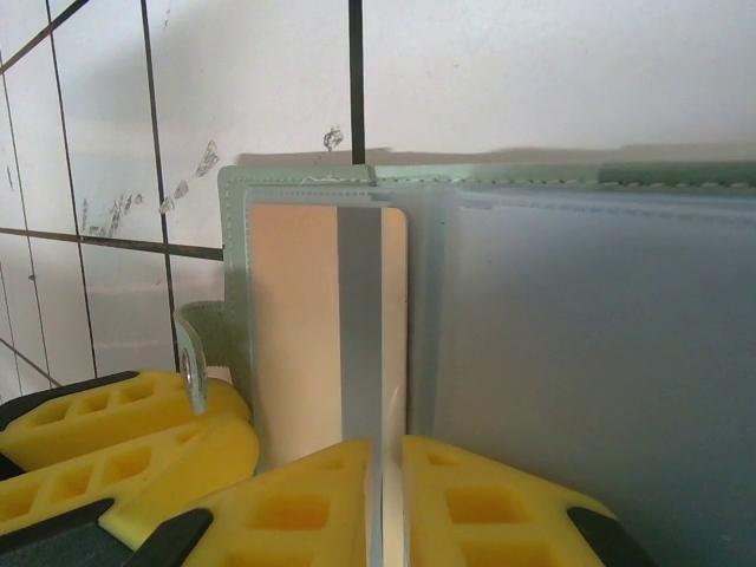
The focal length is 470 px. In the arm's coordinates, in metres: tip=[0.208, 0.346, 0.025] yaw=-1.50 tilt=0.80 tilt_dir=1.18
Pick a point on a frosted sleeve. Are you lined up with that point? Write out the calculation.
Frosted sleeve: pixel (591, 354)
Spot straight below the gripper: (428, 437)
Offset right in the image ≈ 0.034 m
Offset up in the image ≈ 0.025 m
Image right, in the arm's axes = (cos(yaw), sin(yaw)) = (cos(-1.50), sin(-1.50)) = (0.071, -0.997)
Image up, in the arm's axes = (-sin(yaw), cos(yaw)) = (0.997, 0.071)
Move = offset right · image right + offset up · image up = 0.034 · (0.071, -0.997) + 0.025 · (0.997, 0.071) = (0.027, -0.032) m
New position = tip + move = (0.208, 0.346) + (0.027, -0.032) = (0.235, 0.314) m
Length of the move = √(0.027² + (-0.032)²) = 0.042 m
Lined up (within 0.02 m)? 0.042 ≥ 0.02, so no
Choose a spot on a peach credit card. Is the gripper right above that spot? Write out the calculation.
Peach credit card: pixel (313, 319)
Spot straight below the gripper: (428, 437)
Offset right in the image ≈ -0.031 m
Offset up in the image ≈ 0.023 m
Image right, in the arm's axes = (cos(yaw), sin(yaw)) = (cos(-1.50), sin(-1.50)) = (0.071, -0.997)
Image up, in the arm's axes = (-sin(yaw), cos(yaw)) = (0.997, 0.071)
Move = offset right · image right + offset up · image up = -0.031 · (0.071, -0.997) + 0.023 · (0.997, 0.071) = (0.021, 0.033) m
New position = tip + move = (0.208, 0.346) + (0.021, 0.033) = (0.229, 0.379) m
Length of the move = √(0.021² + 0.033²) = 0.039 m
Lined up (within 0.02 m)? 0.039 ≥ 0.02, so no
